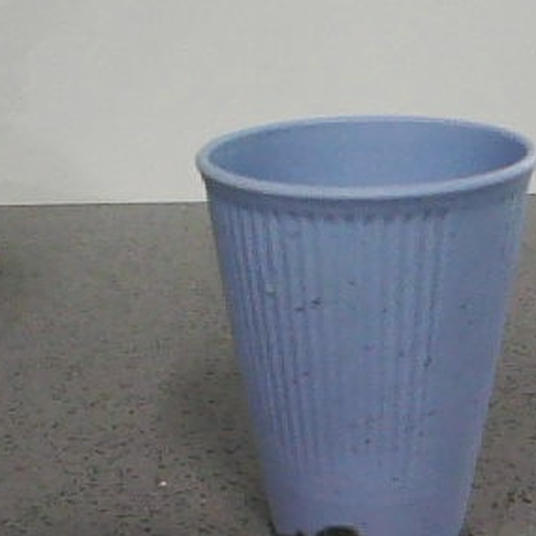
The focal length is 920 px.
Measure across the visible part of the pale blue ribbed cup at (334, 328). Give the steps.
True span ≈ 6.6 cm
Edges: (228, 310), (496, 357)
Apparent span = √((496 − 228)² + (357 − 310)²) = 272 px
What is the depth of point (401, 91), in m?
0.531
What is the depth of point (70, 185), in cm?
56.2
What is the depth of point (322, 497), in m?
0.230
